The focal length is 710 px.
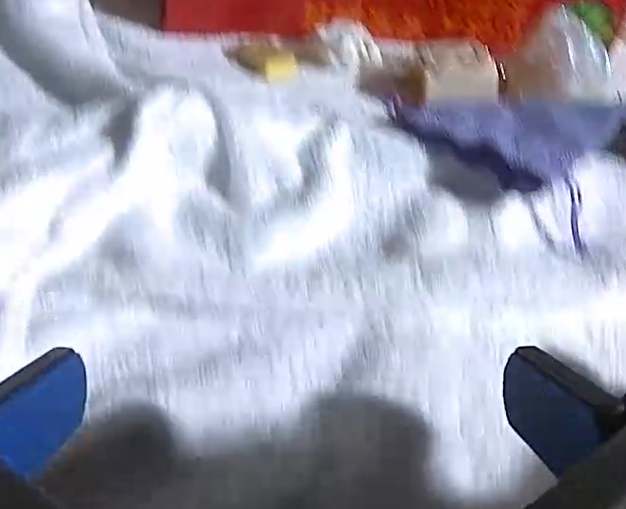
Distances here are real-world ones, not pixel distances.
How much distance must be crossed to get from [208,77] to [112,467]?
247 mm

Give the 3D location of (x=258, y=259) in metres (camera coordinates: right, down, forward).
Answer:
(-0.021, 0.002, 0.272)

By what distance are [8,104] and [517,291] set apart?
0.25 m

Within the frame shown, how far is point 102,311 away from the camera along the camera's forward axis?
236mm

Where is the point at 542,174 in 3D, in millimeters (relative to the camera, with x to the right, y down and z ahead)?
(100, -33, 298)

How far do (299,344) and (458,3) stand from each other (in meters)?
0.28

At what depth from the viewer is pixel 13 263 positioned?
9.11 inches

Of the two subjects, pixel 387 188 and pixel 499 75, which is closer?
pixel 387 188

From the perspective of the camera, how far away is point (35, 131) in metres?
0.28

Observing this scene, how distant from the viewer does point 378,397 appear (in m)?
0.23

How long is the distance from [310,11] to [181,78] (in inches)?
4.03

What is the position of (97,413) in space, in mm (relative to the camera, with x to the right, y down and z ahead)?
(-64, 49, 205)

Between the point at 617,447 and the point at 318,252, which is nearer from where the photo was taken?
the point at 617,447

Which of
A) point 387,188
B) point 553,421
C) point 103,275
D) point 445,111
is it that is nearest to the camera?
point 553,421

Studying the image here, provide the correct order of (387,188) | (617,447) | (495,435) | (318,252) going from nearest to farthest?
(617,447)
(495,435)
(318,252)
(387,188)

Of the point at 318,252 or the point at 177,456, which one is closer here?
the point at 177,456

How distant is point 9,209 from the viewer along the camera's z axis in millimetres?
238

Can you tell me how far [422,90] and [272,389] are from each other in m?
0.22

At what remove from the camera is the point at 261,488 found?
7.76 inches

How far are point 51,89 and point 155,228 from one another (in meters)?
0.12

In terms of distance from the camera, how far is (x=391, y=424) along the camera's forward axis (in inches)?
8.70

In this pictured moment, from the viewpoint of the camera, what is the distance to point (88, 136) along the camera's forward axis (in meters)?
0.28

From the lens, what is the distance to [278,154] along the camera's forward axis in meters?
0.31
